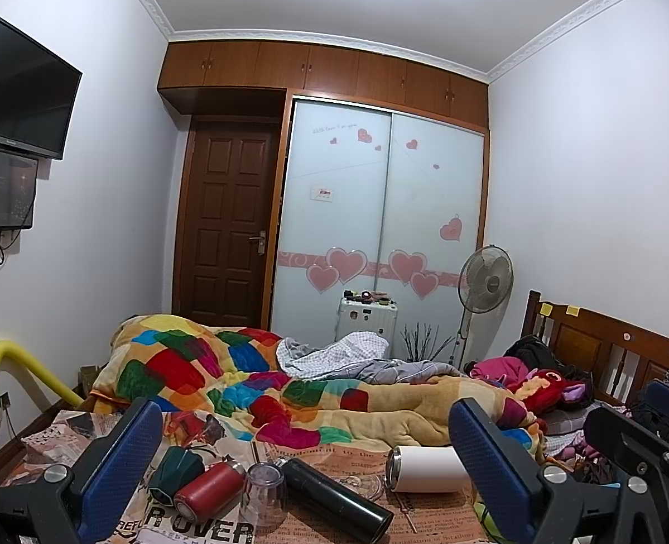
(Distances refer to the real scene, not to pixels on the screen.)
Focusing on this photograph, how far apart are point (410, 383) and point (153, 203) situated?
7.880 ft

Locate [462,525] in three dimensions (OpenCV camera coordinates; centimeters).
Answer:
(22.3, 40.4, 42.0)

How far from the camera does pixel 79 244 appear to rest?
57.81 inches

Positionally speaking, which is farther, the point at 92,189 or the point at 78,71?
the point at 92,189

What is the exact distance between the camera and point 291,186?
2.34m

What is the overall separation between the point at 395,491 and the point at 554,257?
5.432 feet

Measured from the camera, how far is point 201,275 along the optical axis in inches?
114.36

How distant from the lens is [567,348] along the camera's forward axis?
135.8 cm

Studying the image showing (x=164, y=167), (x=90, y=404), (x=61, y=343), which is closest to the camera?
(x=90, y=404)

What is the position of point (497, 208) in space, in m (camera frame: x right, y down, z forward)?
(1.197, -0.482, 2.295)

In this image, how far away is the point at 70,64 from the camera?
1.03 meters

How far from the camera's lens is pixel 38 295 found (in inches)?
44.31

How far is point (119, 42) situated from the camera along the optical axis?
1.39 m

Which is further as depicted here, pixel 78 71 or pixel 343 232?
pixel 343 232

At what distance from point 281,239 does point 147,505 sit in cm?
207.5

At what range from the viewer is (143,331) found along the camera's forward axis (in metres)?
1.01

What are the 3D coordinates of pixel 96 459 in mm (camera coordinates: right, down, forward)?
(-62, 48, 63)

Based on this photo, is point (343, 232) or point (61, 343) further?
point (343, 232)

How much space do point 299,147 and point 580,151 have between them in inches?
71.29

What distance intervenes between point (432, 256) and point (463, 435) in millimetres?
2470

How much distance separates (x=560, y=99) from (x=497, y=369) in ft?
5.16

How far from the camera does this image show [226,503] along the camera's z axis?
0.41 meters

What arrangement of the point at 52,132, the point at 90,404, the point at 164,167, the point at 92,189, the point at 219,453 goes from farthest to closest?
the point at 164,167 → the point at 92,189 → the point at 52,132 → the point at 90,404 → the point at 219,453
